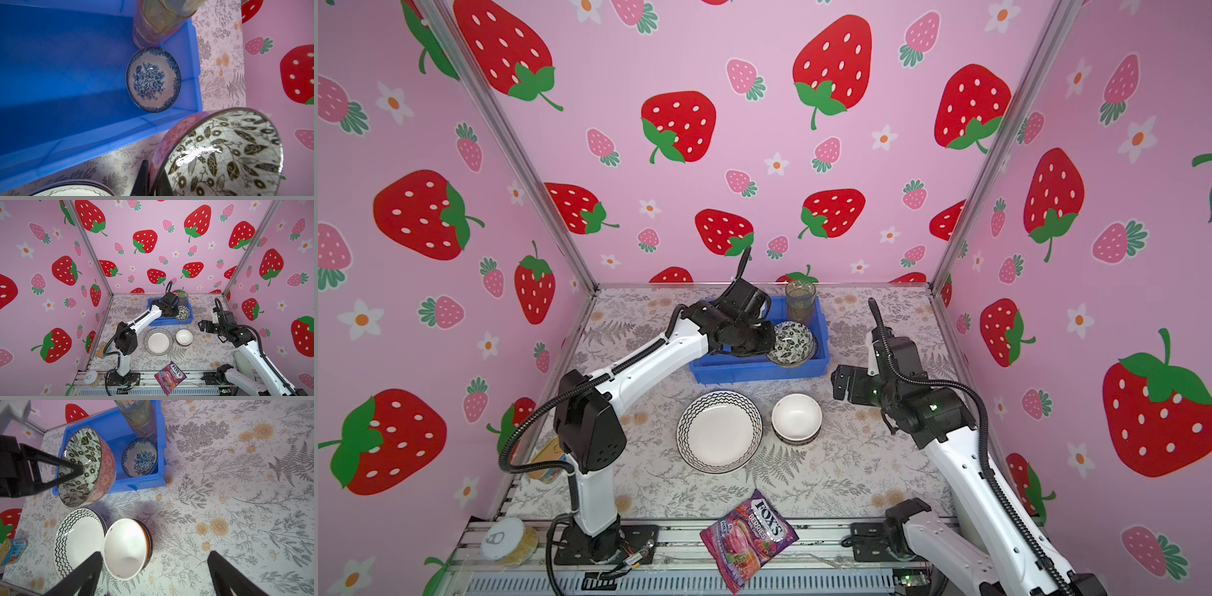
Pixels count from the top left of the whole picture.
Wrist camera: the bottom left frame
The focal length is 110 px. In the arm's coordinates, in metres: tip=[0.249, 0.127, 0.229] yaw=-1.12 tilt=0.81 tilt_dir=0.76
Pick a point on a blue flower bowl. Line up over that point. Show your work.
Blue flower bowl: pixel (140, 457)
Where the gripper would land: (179, 539)
Gap right in the image ≈ -0.107 m
Gap up in the image ≈ 0.240 m
Image right, in the arm's axes = (cos(yaw), sin(yaw)) = (cos(-1.12), sin(-1.12)) = (0.436, -0.900)
Image up, in the arm's axes = (-sin(yaw), cos(yaw)) = (0.900, 0.436)
Move = gap right · image right + gap up · image up = -0.107 · (0.436, -0.900) + 0.240 · (0.900, 0.436) = (0.169, 0.201) m
New position = tip + move = (0.249, 0.127) + (0.169, 0.201) = (0.418, 0.328) m
Length of the move = √(0.169² + 0.201²) = 0.263 m
Lined up before the move (within 0.02 m)? 0.263 ≥ 0.02, so no
